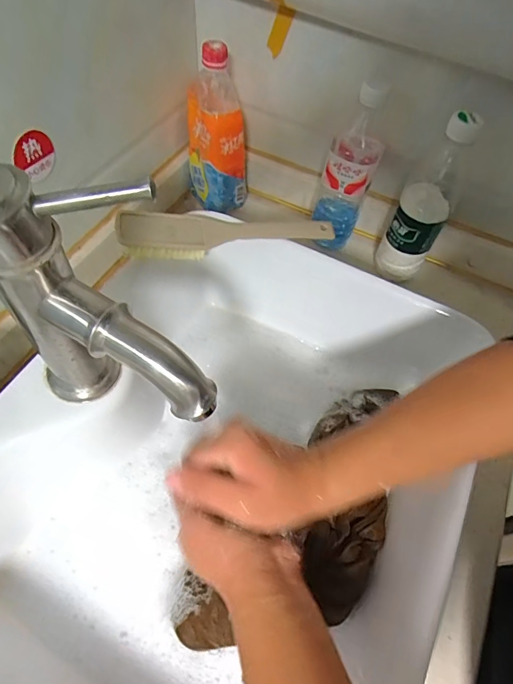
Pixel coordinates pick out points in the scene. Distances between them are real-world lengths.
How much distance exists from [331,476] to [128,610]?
21.9 centimetres

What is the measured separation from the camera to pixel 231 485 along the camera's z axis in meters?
0.261

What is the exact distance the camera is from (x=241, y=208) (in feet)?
2.121

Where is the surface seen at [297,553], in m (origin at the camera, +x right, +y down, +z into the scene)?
(0.028, 0.145, 0.283)

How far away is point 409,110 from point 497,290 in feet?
0.953

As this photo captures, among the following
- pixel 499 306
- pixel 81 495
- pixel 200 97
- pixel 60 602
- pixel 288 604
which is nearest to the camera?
pixel 288 604

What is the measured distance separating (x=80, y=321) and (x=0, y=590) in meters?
0.273

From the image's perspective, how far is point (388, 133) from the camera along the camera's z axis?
1.779 ft

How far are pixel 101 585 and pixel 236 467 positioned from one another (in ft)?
0.655

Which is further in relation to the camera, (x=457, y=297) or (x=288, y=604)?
(x=457, y=297)

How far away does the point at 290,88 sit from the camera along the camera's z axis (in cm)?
53.7

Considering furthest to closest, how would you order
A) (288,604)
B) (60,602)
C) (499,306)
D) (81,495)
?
(499,306), (81,495), (60,602), (288,604)

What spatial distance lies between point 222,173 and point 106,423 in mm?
363

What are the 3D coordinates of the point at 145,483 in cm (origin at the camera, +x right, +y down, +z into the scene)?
(-10.8, 13.7, 40.1)

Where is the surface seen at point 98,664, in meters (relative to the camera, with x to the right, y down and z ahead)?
(-0.125, 0.255, 0.328)

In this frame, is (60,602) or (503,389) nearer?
(503,389)

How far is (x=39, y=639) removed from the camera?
33.8cm

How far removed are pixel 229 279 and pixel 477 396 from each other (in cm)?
30.4

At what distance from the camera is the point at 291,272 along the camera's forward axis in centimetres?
46.5

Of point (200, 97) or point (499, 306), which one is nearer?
point (200, 97)

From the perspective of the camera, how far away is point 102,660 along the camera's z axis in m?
0.329

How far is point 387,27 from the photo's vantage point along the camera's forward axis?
416 millimetres

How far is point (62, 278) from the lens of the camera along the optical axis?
0.810 feet
